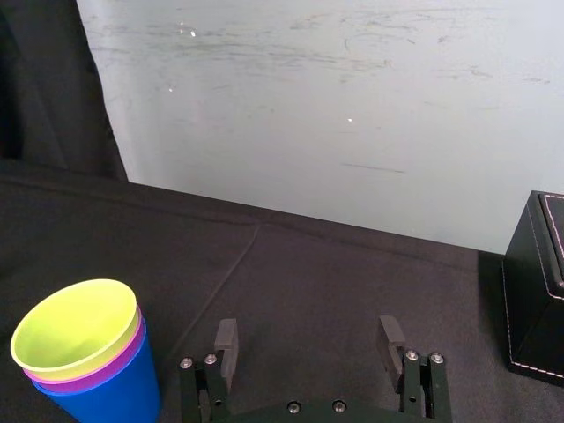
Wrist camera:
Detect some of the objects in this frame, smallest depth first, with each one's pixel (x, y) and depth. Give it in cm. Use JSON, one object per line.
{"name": "purple plastic cup", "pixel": [86, 382], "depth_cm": 18.0}
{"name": "blue plastic cup", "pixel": [132, 394], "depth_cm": 20.9}
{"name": "yellow plastic cup", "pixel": [80, 327], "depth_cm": 22.1}
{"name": "black leather box", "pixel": [533, 264], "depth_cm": 26.2}

